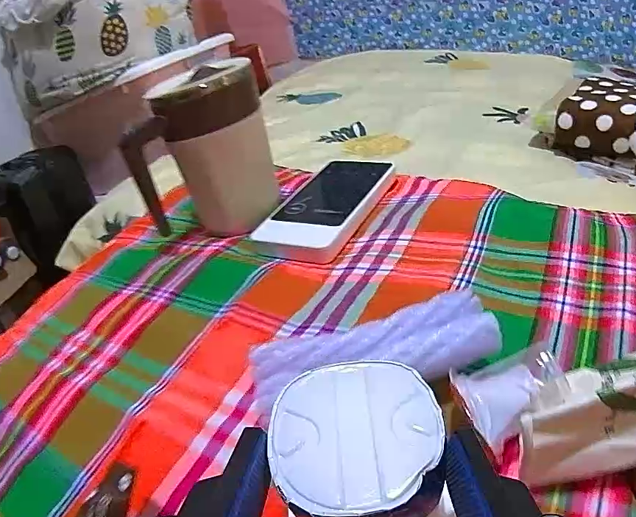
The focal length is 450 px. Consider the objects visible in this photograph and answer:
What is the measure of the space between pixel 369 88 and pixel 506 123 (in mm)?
374

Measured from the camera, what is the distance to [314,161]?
68.8 cm

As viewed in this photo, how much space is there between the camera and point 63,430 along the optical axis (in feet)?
0.752

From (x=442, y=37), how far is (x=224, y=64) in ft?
3.434

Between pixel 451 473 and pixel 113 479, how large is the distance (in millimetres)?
135

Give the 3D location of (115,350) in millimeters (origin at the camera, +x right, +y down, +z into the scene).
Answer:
(-137, 57, 279)

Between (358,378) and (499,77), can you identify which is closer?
(358,378)

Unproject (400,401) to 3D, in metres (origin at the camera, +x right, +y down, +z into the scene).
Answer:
(0.021, 0.036, 0.111)

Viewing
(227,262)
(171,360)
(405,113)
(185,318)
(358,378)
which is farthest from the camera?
(405,113)

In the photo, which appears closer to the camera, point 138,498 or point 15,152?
point 138,498

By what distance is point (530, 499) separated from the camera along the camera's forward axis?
7.5 centimetres

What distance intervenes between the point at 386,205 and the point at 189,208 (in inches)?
7.69

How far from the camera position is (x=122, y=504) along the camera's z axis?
145 millimetres

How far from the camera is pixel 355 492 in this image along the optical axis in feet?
0.306

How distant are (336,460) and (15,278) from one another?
1.159 metres

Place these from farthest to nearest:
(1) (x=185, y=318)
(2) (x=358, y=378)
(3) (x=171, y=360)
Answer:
(1) (x=185, y=318)
(3) (x=171, y=360)
(2) (x=358, y=378)

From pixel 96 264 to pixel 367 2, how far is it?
1.190m

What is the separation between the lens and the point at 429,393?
0.368 ft

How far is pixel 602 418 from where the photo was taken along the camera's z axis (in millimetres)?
132

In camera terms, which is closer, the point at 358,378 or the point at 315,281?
the point at 358,378

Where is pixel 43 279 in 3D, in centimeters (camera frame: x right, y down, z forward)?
(-70.0, 2.6, 100.4)

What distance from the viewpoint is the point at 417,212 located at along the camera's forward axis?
0.336 m

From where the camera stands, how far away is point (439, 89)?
3.007 feet
